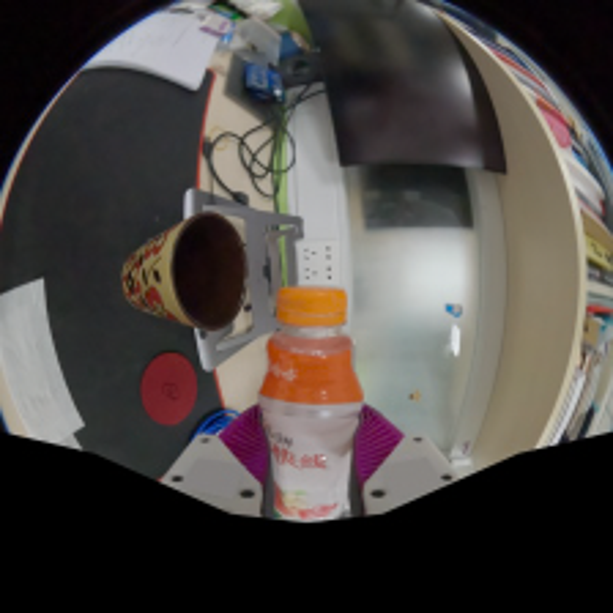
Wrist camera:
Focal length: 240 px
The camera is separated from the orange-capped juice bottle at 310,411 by 9.6 centimetres.
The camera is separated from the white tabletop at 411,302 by 43.8 centimetres.
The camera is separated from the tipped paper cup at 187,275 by 22.1 centimetres.
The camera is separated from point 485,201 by 32.9 centimetres.
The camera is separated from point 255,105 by 34.9 centimetres.
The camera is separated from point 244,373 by 37.4 centimetres.
